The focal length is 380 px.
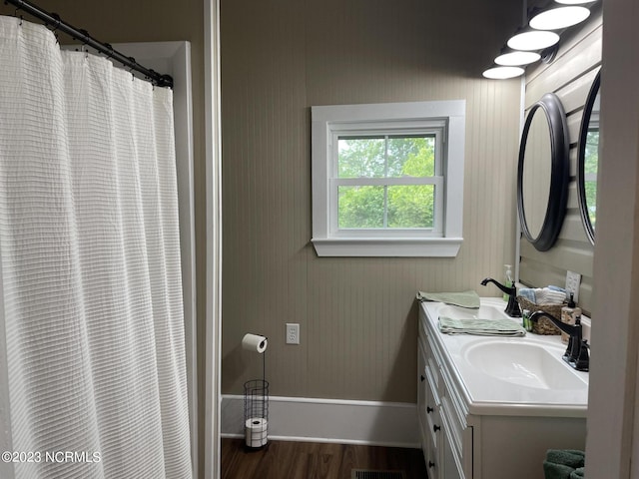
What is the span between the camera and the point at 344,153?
2244 mm

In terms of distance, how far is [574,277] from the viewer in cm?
147

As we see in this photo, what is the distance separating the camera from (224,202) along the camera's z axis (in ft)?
7.43

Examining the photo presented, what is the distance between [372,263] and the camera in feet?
7.18

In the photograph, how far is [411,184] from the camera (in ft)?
7.16

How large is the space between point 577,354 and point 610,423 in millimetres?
931

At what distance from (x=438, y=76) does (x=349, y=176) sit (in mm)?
716

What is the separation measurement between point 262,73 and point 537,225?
166 centimetres

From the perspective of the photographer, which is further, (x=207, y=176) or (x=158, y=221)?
(x=207, y=176)

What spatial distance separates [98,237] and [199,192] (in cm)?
50

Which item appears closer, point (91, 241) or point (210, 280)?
point (91, 241)

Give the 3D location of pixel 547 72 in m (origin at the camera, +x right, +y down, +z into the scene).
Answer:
(1.04, -0.77, 1.74)

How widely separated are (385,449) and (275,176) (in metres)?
1.69

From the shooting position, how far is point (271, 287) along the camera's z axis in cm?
226

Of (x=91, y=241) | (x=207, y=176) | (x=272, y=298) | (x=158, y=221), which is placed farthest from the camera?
(x=272, y=298)

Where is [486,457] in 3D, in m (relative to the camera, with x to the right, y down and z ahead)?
(0.46, 0.59, 1.04)

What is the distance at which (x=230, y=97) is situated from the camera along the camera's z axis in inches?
87.2

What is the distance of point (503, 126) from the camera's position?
2.04m

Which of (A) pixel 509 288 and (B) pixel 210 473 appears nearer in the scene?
(B) pixel 210 473

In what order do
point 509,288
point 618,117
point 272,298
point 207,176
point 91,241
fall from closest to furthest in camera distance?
point 618,117 < point 91,241 < point 207,176 < point 509,288 < point 272,298

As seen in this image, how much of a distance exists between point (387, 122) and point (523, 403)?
159 centimetres

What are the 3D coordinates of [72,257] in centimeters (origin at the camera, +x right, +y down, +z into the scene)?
(-58, 4, 89)

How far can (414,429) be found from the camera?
218 centimetres
